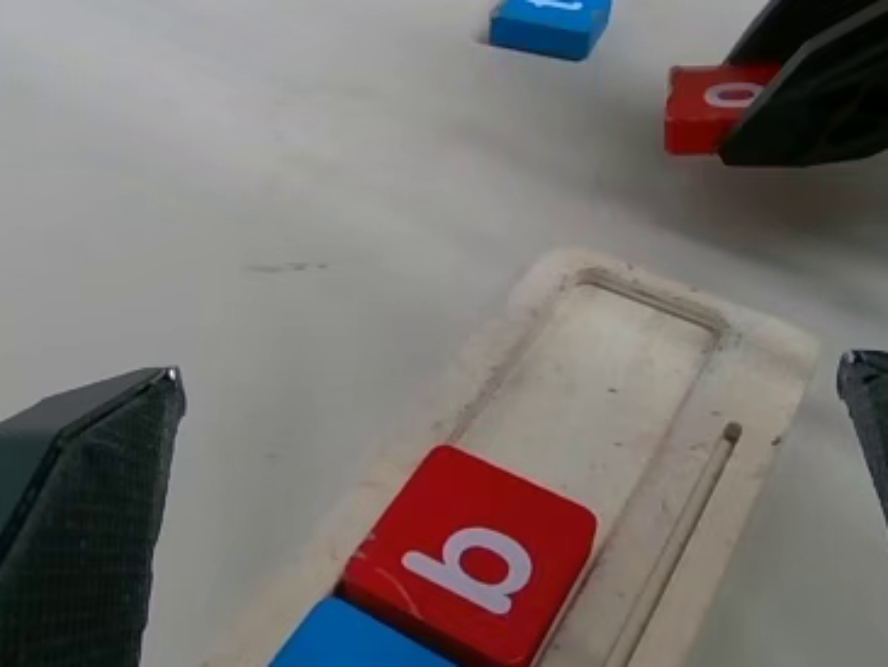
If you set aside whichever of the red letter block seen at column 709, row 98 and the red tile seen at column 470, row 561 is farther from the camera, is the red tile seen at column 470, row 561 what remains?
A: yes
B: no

A: yes

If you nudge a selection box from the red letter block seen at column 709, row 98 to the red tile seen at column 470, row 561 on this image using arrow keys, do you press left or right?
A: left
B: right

A: left

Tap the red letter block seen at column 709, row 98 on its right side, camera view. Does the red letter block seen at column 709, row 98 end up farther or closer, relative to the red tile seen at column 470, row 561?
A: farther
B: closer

B: closer

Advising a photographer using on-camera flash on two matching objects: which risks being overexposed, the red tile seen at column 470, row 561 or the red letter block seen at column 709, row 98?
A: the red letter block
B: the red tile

B: the red tile

